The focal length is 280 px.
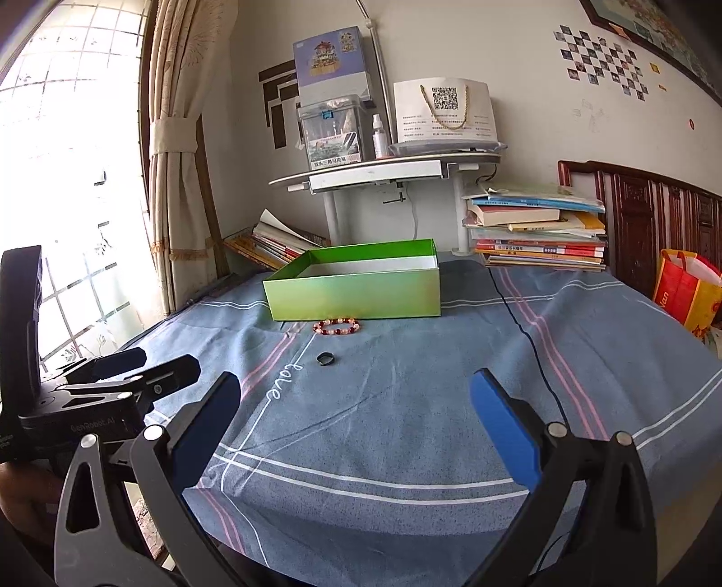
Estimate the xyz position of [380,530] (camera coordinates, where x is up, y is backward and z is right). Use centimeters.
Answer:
(-15.3, -13.1, 1.5)

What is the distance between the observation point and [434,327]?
366 millimetres

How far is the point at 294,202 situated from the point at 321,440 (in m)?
0.74

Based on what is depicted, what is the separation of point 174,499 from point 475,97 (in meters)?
0.74

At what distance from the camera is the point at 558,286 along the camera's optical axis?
0.40 m

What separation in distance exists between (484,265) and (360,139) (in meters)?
0.39

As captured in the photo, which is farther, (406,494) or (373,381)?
(373,381)

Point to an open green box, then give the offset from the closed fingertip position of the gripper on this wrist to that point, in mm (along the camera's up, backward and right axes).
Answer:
(357, 294), offset (36, -274, -1)

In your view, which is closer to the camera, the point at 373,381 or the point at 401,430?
the point at 401,430

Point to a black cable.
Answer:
(529, 338)

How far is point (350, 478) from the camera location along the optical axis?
174 millimetres

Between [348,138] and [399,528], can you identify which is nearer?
[399,528]

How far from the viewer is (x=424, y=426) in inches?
8.41

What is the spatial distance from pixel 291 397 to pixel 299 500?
0.13m

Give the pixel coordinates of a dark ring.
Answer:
(325,359)

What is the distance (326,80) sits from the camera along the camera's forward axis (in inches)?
22.54

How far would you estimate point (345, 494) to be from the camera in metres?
0.16

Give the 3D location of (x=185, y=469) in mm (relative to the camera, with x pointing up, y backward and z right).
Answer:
(-51, -57, -49)

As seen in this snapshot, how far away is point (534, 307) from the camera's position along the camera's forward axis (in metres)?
0.36

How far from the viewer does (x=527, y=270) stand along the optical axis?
1.560ft
